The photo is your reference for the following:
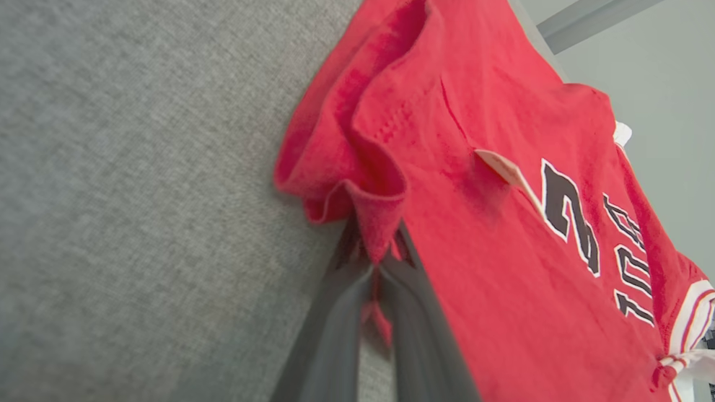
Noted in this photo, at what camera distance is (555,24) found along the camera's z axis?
1.981 ft

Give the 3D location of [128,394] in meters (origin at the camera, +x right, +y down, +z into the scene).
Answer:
(-0.047, 0.039, 0.071)

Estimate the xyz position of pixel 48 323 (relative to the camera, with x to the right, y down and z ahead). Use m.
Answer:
(-0.058, 0.023, 0.065)

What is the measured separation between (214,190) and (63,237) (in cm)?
3.1

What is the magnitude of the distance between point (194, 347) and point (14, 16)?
7.9 centimetres

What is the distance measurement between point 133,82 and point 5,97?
0.023m

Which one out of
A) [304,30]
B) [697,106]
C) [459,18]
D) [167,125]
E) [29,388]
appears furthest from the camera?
[697,106]

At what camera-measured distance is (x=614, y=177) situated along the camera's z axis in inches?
10.51

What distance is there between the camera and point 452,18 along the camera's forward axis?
156mm

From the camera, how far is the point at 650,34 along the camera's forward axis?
0.569 m

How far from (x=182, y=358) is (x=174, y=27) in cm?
8.0

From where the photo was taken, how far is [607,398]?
0.559ft

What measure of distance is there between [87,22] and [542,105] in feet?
0.714

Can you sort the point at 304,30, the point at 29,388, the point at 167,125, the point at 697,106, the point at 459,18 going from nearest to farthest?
the point at 29,388
the point at 167,125
the point at 304,30
the point at 459,18
the point at 697,106

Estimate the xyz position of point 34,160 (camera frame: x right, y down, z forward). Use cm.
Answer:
(-6.3, -0.8, 6.7)

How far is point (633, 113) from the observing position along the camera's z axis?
26.73 inches

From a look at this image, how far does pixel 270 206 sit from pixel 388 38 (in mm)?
81

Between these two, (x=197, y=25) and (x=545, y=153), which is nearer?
(x=197, y=25)

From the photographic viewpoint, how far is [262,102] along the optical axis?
99 millimetres

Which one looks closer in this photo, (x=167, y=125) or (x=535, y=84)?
(x=167, y=125)

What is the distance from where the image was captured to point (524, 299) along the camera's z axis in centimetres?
14.7

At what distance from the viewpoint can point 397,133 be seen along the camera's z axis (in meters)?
0.121

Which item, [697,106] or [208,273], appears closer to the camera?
[208,273]
